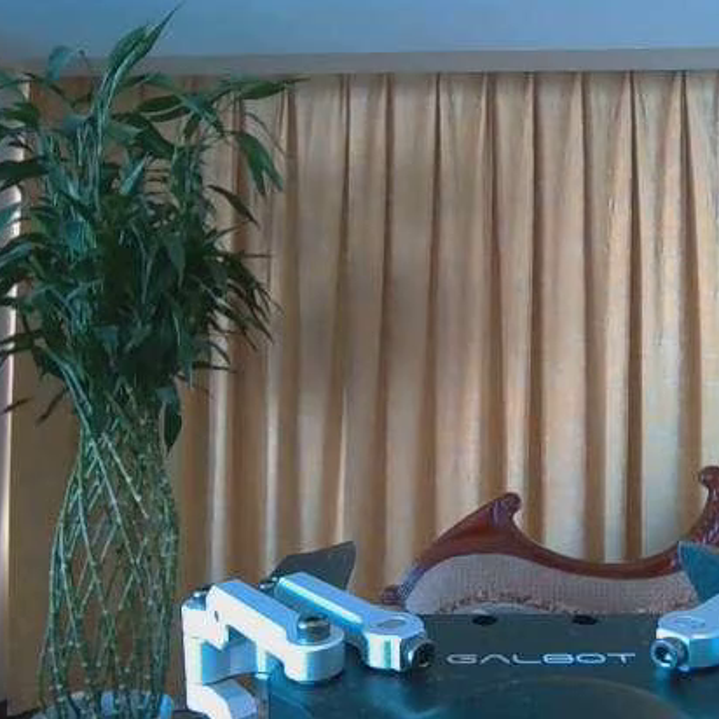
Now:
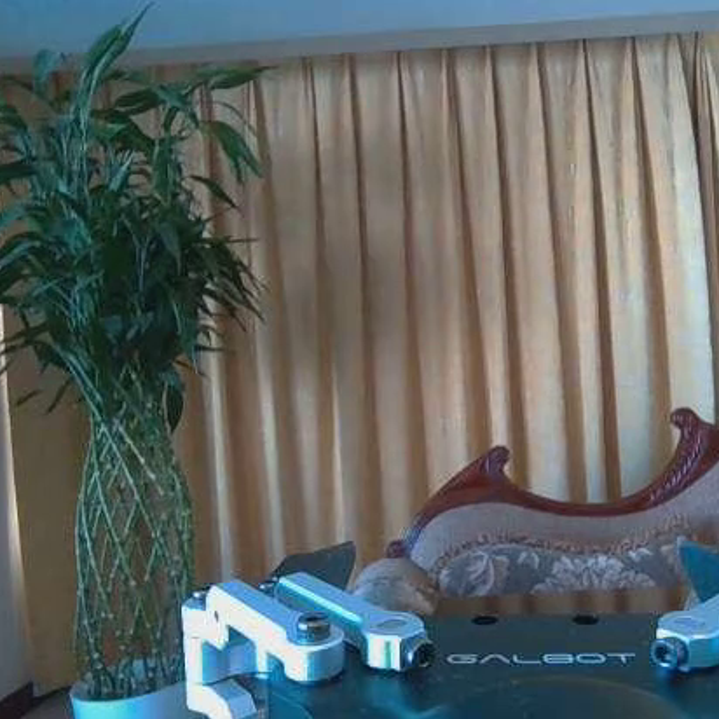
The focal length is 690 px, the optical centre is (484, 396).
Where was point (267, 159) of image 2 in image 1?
[295, 174]
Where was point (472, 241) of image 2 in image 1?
[500, 272]
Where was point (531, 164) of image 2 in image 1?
[567, 196]
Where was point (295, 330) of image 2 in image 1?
[310, 352]
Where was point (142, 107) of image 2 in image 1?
[169, 114]
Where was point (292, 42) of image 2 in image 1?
[329, 58]
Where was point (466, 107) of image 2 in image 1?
[504, 133]
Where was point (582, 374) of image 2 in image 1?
[606, 419]
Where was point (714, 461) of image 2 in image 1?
out of view
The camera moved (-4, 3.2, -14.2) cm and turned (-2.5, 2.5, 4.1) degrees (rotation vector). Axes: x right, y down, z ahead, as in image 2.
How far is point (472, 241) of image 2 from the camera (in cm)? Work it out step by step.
In image 1: (500, 272)
Lens distortion: small
Corrected for the turn = (500, 272) rotated by (2.5, -2.5, -4.1) degrees = (460, 241)
Disparity in x = 460 - 472 = -12 px
Pixels from centre = 460 - 484 = -24 px
Depth = (focal length * move right - pixels from centre * move ahead) / disparity = (690 * (-4) - (-24) * (-14.2)) / (-12) = (-2760 - 340.8) / (-12) = -3100.8 / (-12) = 258.4 cm
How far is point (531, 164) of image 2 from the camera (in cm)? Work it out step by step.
In image 1: (567, 196)
Lens distortion: small
Corrected for the turn = (567, 196) rotated by (2.5, -2.5, -4.1) degrees = (522, 159)
Disparity in x = 522 - 531 = -9 px, too small to triangulate
Estimated depth: about 256.2 cm
